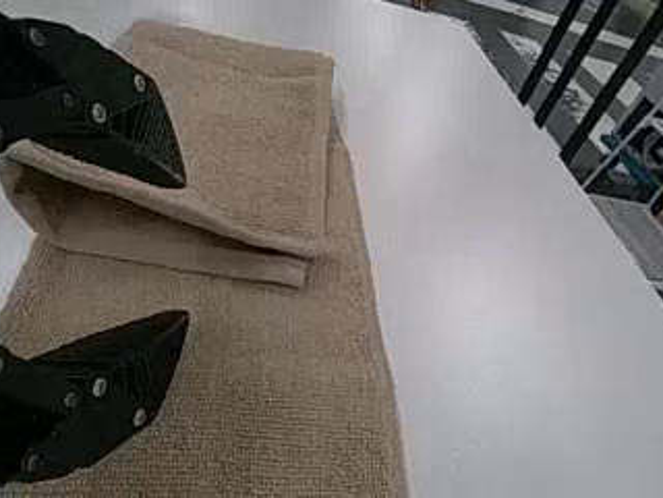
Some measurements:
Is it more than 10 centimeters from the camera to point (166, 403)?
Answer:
yes
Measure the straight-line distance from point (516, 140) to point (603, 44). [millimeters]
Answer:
5331 millimeters
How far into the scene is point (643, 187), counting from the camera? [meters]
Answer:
2.17 meters
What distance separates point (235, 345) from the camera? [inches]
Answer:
8 inches
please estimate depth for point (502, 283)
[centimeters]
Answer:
29 centimeters
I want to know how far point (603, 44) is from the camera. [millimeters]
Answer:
4584 millimeters
